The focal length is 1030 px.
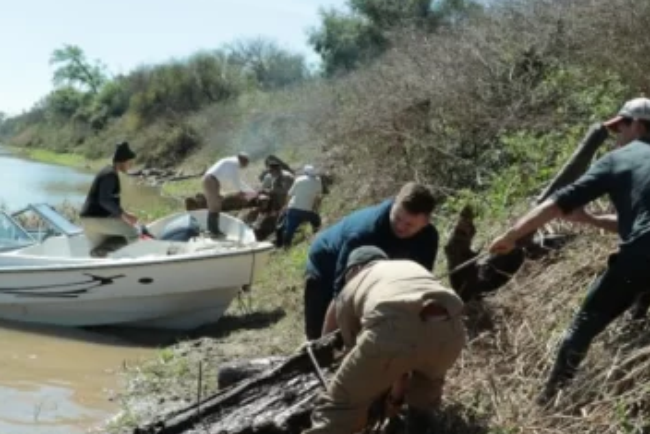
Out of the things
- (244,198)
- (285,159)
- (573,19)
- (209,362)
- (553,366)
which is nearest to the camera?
(553,366)

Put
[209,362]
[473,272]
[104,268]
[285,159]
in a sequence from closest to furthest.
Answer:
[473,272] < [209,362] < [104,268] < [285,159]

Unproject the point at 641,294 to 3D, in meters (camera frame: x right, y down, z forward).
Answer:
(1.68, 0.41, 5.42)

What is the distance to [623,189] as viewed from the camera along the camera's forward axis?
5260 mm

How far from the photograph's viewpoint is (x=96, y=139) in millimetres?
70736

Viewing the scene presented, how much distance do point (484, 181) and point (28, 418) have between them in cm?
612

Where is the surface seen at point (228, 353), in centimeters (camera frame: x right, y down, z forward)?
(-92, 130, 986)

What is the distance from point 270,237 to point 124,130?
46.7m

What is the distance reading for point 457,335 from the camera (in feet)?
16.7

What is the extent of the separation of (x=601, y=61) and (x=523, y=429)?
7.62 metres

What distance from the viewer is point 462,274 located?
283 inches

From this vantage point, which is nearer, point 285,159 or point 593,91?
point 593,91

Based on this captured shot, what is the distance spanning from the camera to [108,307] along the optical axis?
1137 centimetres

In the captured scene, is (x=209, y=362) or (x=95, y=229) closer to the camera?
(x=209, y=362)

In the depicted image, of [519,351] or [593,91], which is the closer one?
[519,351]

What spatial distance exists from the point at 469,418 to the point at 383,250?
108 centimetres

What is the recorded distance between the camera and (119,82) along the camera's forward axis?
234 ft

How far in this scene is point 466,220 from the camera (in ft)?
23.8

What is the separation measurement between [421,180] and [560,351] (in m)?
8.21

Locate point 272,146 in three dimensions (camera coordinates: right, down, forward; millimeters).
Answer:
(-1541, -2063, 30516)

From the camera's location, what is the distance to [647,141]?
18.1 ft

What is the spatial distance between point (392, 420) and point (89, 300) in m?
6.38

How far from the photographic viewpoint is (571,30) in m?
13.2
